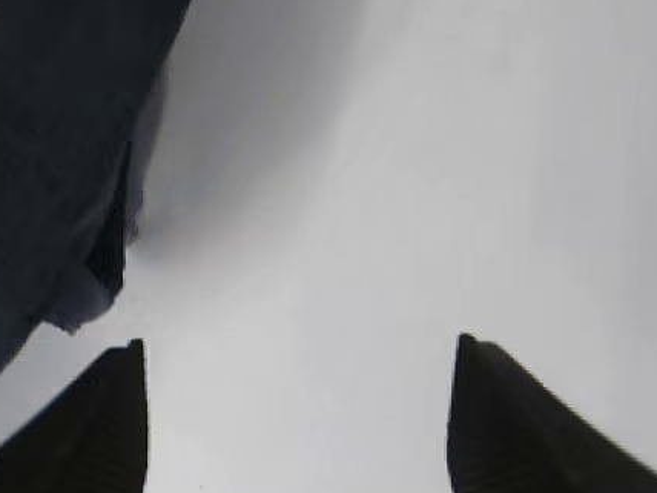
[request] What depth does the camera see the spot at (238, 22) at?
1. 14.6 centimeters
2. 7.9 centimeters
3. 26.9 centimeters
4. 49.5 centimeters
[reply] 3. 26.9 centimeters
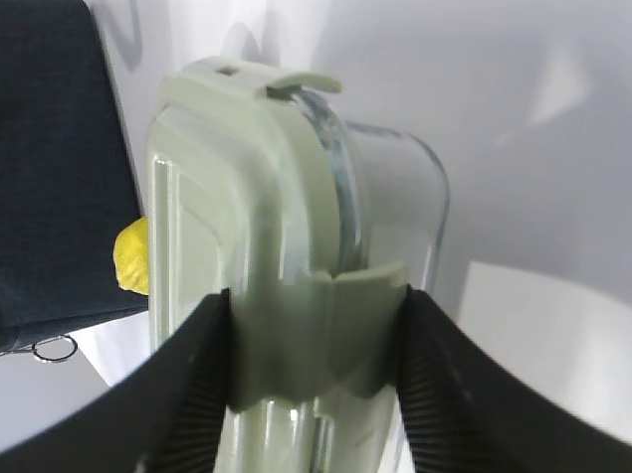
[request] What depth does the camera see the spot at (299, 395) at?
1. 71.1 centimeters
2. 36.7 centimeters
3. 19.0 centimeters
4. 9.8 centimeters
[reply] 4. 9.8 centimeters
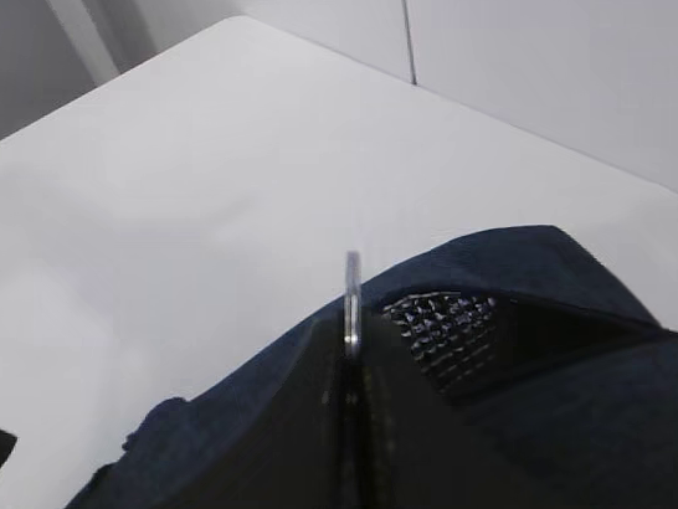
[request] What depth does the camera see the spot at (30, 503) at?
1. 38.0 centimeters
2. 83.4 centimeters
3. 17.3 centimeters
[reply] 1. 38.0 centimeters
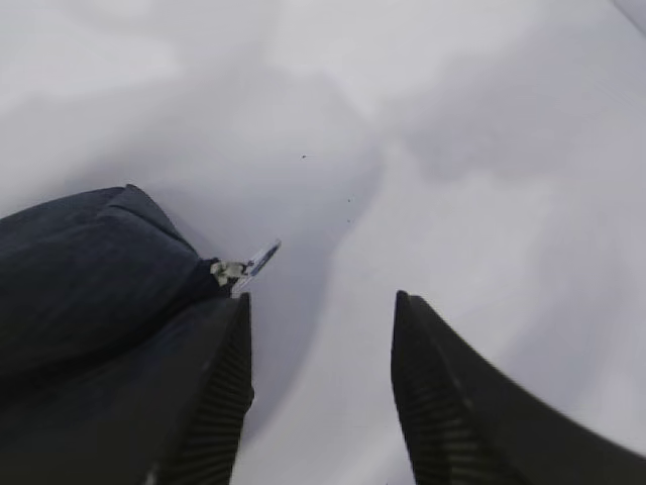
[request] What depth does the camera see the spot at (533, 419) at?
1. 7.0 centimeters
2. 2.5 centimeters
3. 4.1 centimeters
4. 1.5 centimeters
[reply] 1. 7.0 centimeters
